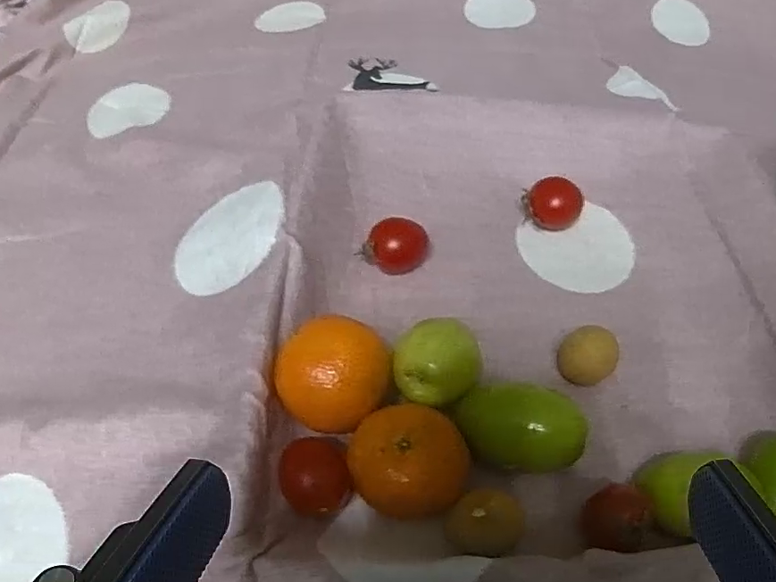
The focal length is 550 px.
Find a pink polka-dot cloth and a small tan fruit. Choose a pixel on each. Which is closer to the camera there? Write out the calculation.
Pink polka-dot cloth: at (466, 50), depth ≈ 43.7 cm
Small tan fruit: at (587, 354), depth ≈ 23.3 cm
Comparison: 23.3 < 43.7
Answer: small tan fruit
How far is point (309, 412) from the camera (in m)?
0.194
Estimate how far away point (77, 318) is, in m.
0.231
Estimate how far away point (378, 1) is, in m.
0.484
